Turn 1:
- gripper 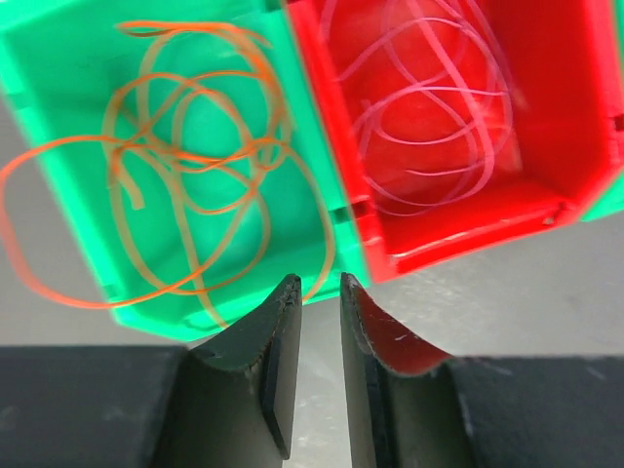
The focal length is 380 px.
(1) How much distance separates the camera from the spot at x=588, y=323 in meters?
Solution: 0.261
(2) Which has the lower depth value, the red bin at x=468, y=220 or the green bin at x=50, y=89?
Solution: green bin
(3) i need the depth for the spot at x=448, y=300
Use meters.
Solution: 0.260
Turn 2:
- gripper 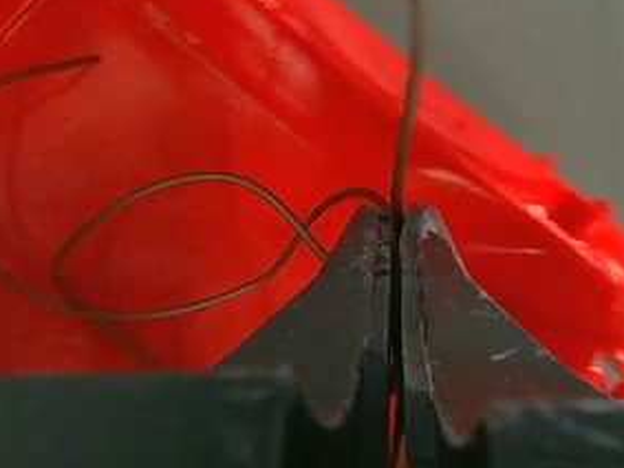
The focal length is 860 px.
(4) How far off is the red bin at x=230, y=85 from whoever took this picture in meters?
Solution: 0.211
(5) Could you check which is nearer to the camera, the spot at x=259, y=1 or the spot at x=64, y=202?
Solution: spot at x=259, y=1
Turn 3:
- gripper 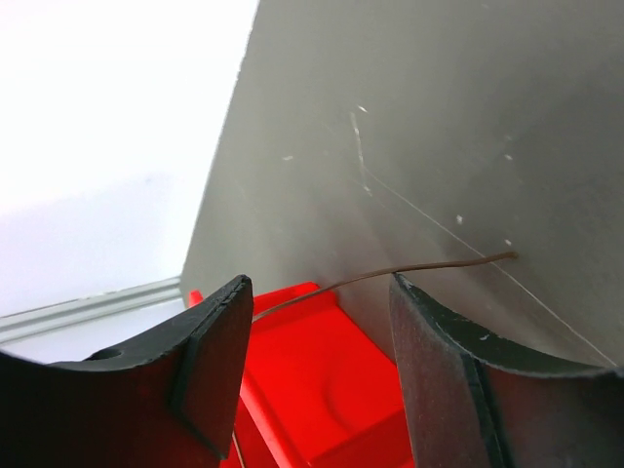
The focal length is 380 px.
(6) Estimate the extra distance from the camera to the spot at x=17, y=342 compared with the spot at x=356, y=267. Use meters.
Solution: 0.341
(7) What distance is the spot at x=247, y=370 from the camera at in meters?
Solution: 0.168
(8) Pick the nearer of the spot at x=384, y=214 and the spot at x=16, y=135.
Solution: spot at x=384, y=214
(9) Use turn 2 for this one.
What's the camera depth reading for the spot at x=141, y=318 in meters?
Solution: 0.209
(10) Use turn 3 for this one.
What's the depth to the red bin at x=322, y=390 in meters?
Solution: 0.170
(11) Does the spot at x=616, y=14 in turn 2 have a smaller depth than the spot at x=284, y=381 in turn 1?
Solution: No.
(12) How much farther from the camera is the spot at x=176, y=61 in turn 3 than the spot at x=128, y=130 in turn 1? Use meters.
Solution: 0.077
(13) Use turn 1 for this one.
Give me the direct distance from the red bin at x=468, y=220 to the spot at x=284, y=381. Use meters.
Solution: 0.158
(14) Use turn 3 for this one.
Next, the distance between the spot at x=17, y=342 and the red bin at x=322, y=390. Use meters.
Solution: 0.586
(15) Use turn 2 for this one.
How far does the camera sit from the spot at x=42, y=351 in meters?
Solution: 0.208
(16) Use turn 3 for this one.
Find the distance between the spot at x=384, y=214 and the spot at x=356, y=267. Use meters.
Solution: 0.039
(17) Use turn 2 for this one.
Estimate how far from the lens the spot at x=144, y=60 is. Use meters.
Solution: 0.208
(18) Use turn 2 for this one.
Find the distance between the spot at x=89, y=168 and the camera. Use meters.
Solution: 0.208
